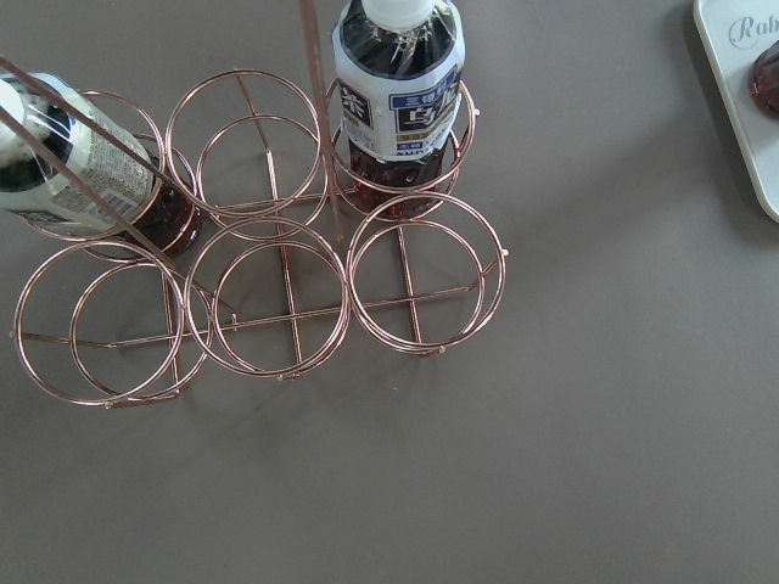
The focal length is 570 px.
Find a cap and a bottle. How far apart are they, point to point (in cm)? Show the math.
Cap: at (12, 102), depth ≈ 22.9 cm
Bottle: at (398, 49), depth ≈ 24.7 cm
Gap in the image plane ≈ 16.0 cm
Depth gap = 24.7 − 22.9 = 1.8 cm
Distance = √(gap in the image plane² + depth gap²) = √(16.0² + 1.8²) = 16.1 cm
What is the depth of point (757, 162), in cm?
44.5
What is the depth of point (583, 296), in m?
0.426
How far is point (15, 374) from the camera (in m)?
0.396
